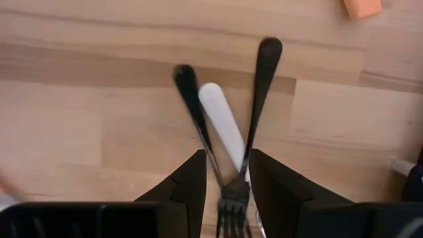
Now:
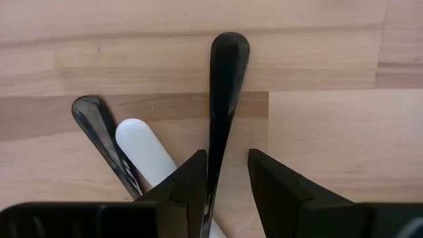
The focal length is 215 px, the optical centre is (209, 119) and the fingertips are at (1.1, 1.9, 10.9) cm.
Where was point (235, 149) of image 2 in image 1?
[270, 110]
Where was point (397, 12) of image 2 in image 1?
[374, 43]
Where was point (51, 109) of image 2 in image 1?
[158, 69]
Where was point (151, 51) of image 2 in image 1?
[227, 42]
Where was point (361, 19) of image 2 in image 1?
[354, 43]
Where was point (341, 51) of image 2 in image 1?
[340, 60]
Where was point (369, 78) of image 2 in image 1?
[355, 79]
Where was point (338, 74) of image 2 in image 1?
[337, 73]
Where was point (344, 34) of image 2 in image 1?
[343, 50]
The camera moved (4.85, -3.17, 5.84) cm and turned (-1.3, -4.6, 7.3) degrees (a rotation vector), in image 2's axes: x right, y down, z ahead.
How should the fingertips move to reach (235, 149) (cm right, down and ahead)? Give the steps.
Same point in image 1: (270, 110)
Lens distortion: small
Without the rotation = (270, 110) rotated by (1.3, 4.6, -7.3) degrees = (287, 96)
Parallax in y = 96 - 149 = -53 px
Pixels from centre = 96 - 119 = -23 px
Depth = (focal length × move down - pixels from centre × move ahead) / parallax = (215 × (-3.17) - (-23) × 5.84) / (-53) = (-681.55 - (-134.32)) / (-53) = -547.23 / (-53) = 10.3 cm
Right of the camera = (x - centre x) × depth / focal length = (235 - 209) × 10.3 / 215 = 1.2 cm
Down from the camera = (y - centre y) × depth / focal length = (149 - 119) × 10.3 / 215 = 1.4 cm
Offset = (right, down, depth) - fingertips = (1.2, 1.4, 10.3) - (1.1, 1.9, 10.9) = (0.1, -0.5, -0.6) cm
Would the fingertips close on that exact spot? yes
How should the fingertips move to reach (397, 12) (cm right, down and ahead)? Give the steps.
Same point in image 1: (374, 43)
Lens distortion: small
Without the rotation = (374, 43) rotated by (1.3, 4.6, -7.3) degrees = (393, 9)
Parallax in x = 393 - 397 = -4 px, too small to triangulate
Estimated depth ≈ 9.1 cm
Right of the camera = (x - centre x) × depth / focal length = (397 - 209) × 9.1 / 215 = 8.0 cm
Down from the camera = (y - centre y) × depth / focal length = (12 - 119) × 9.1 / 215 = -4.5 cm
Offset = (right, down, depth) - fingertips = (8.0, -4.5, 9.1) - (1.1, 1.9, 10.9) = (6.9, -6.4, -1.8) cm
Would the fingertips close on that exact spot? no
